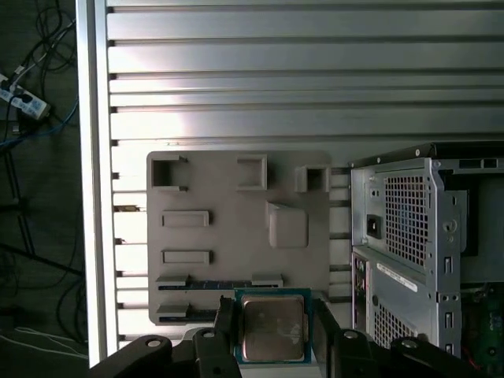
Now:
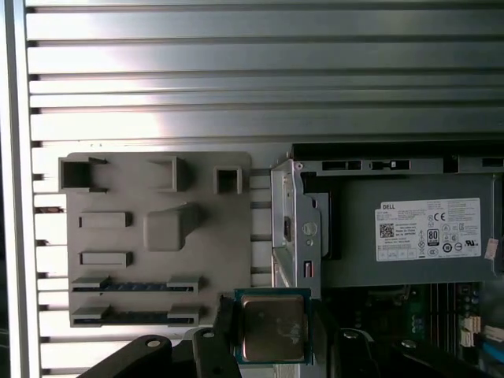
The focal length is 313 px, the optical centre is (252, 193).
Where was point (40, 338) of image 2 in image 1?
[118, 336]
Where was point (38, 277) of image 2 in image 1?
[116, 275]
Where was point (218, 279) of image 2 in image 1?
[299, 278]
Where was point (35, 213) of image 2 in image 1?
[113, 211]
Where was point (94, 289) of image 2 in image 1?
[179, 287]
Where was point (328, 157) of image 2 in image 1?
[465, 155]
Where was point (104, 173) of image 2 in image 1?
[184, 172]
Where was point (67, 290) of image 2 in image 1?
[147, 289]
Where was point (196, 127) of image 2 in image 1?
[273, 127]
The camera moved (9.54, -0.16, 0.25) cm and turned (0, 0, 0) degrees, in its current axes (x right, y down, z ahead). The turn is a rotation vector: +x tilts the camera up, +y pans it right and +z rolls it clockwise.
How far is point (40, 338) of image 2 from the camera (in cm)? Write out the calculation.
Same point in image 1: (118, 336)
Lens distortion: small
With the camera's turn undone = (118, 336) rotated by (0, 0, 0) degrees = (118, 336)
Disparity in x = 118 - 40 = 78 px
Pixels from centre = 118 - 252 = -134 px
Depth = (focal length * move right - pixels from centre * move ahead) / disparity = (313 * 9.54 - (-134) * 0.25) / 78 = (2986.02 - (-33.5)) / 78 = 3019.52 / 78 = 38.7 cm
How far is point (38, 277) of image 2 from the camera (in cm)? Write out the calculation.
Same point in image 1: (116, 275)
Lens distortion: small
With the camera's turn undone = (116, 275) rotated by (0, 0, 0) degrees = (116, 275)
Disparity in x = 116 - 38 = 78 px
Pixels from centre = 116 - 252 = -136 px
Depth = (focal length * move right - pixels from centre * move ahead) / disparity = (313 * 9.54 - (-136) * 0.25) / 78 = (2986.02 - (-34)) / 78 = 3020.02 / 78 = 38.7 cm
